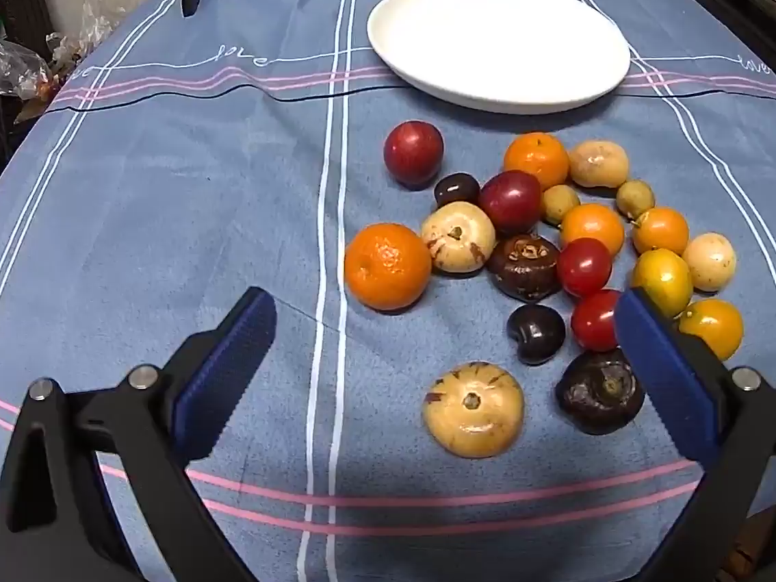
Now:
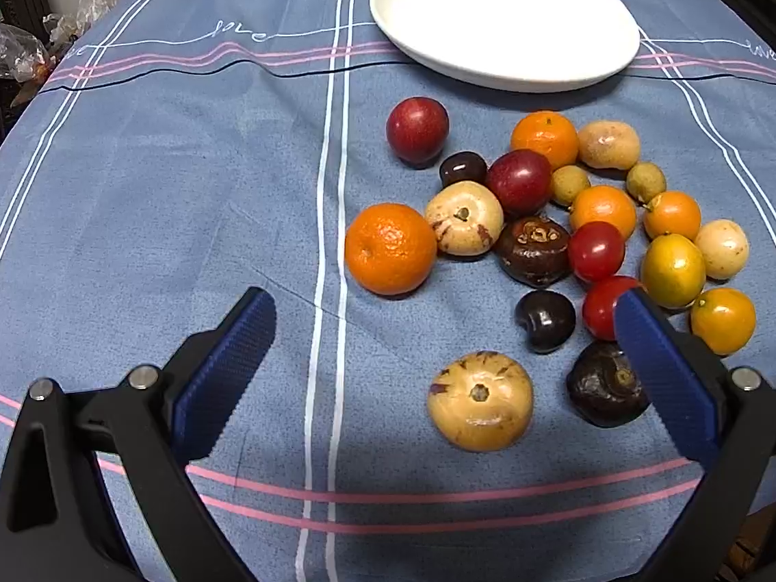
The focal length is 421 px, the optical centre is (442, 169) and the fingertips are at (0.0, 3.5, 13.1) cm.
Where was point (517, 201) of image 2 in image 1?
[509, 220]
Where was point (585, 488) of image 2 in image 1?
[575, 493]
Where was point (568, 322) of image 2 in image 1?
[557, 335]
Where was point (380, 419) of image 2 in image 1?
[379, 428]
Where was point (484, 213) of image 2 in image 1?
[477, 232]
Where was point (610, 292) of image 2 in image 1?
[597, 305]
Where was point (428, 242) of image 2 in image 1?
[423, 259]
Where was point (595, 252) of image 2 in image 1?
[583, 268]
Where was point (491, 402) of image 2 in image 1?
[483, 410]
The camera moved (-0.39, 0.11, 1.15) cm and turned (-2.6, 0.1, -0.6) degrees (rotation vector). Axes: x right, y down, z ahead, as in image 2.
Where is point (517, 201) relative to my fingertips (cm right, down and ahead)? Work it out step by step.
Match in image 1: (509, 220)
Lens distortion: small
With the camera's turn undone = (509, 220) rotated by (2.6, -0.1, 0.6) degrees = (508, 201)
Parallax in x = 508 − 517 = -9 px, too small to triangulate
Depth ≈ 22.9 cm
Right of the camera = (x − centre x) × depth ÷ focal length = (517 − 442) × 22.9 ÷ 421 = 4.1 cm
Down from the camera = (y − centre y) × depth ÷ focal length = (201 − 169) × 22.9 ÷ 421 = 1.7 cm
From the fingertips = (right, down, depth) − fingertips = (4.1, 1.7, 22.9) − (0.0, 3.5, 13.1) = (4.1, -1.8, 9.8) cm
Between the fingers? no
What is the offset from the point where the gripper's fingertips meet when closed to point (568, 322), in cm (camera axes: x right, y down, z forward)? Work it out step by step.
Match in image 1: (557, 335)
Lens distortion: too large to triangulate
Depth ≈ 18.8 cm
Right of the camera ≈ 6.1 cm
Down from the camera ≈ 7.4 cm
From the fingertips = (right, down, depth) − fingertips = (6.1, 7.4, 18.8) − (0.0, 3.5, 13.1) = (6.1, 3.9, 5.7) cm
Between the fingers? no
